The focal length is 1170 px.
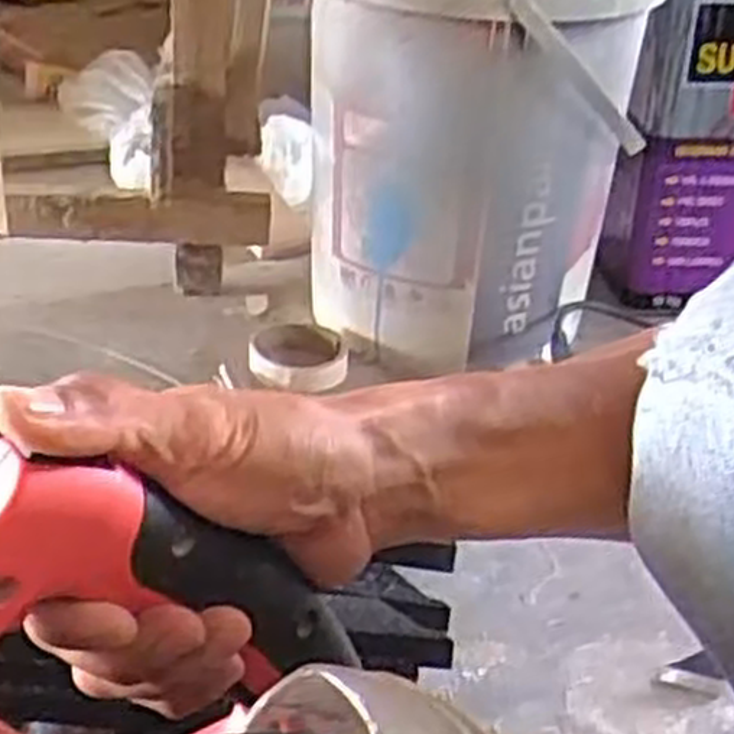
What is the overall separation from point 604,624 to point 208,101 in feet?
1.983

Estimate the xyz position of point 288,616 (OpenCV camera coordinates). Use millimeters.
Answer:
(-25, 80, 369)

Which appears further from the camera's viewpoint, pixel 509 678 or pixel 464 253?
pixel 464 253

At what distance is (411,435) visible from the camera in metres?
0.384

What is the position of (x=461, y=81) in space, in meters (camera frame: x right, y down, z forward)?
(0.072, -0.219, 0.916)

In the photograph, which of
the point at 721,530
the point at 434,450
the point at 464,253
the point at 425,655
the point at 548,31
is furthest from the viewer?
the point at 464,253

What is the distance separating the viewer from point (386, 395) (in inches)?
15.25

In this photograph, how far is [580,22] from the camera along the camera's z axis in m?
0.893

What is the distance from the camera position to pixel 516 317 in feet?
3.400

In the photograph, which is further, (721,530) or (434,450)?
(434,450)

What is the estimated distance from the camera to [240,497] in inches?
13.06

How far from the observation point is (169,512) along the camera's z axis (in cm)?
32.4

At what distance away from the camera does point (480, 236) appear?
3.229 feet

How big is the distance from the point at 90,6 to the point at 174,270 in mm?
1077

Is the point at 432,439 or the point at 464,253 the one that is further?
the point at 464,253

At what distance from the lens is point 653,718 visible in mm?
711

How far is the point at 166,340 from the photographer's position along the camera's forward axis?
1083 millimetres

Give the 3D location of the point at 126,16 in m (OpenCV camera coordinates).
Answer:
(-0.418, -0.607, 2.044)

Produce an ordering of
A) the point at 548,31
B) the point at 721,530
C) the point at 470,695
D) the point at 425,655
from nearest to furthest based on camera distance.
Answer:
the point at 721,530
the point at 425,655
the point at 470,695
the point at 548,31

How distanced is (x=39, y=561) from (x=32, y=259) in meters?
0.939

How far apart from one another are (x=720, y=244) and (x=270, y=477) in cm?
89.7

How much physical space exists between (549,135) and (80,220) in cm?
44.8

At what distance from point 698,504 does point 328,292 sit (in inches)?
30.57
